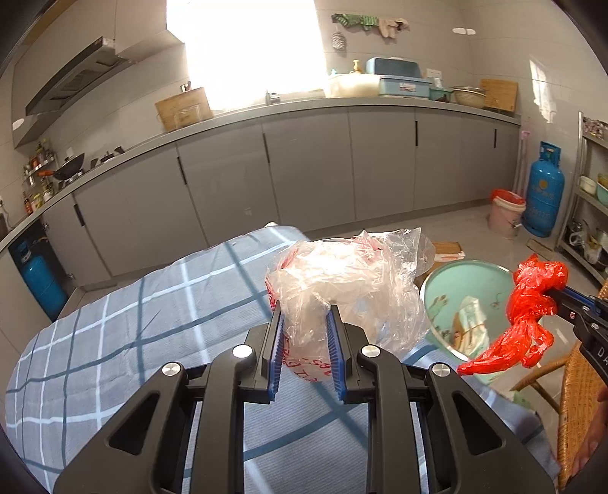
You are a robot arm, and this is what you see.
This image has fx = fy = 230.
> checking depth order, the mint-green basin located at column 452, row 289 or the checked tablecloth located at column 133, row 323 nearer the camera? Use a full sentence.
Comparing how far the mint-green basin located at column 452, row 289 and the checked tablecloth located at column 133, row 323 are from the camera, the nearer is the checked tablecloth.
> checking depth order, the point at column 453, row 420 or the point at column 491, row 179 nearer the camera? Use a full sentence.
Comparing how far the point at column 453, row 420 and the point at column 491, row 179 are from the camera, the nearer is the point at column 453, row 420.
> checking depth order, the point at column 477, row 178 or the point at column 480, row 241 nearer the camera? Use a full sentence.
Comparing how far the point at column 477, row 178 and the point at column 480, row 241 are from the camera, the nearer is the point at column 480, row 241.
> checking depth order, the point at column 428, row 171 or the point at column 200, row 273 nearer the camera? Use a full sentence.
Comparing how far the point at column 428, row 171 and the point at column 200, row 273 are from the camera, the nearer is the point at column 200, row 273.
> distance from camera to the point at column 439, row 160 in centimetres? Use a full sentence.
The point at column 439, row 160 is at a depth of 119.6 cm.
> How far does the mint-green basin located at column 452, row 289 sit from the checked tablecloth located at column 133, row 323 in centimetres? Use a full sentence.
The distance of the checked tablecloth located at column 133, row 323 from the mint-green basin located at column 452, row 289 is about 56.9 cm.
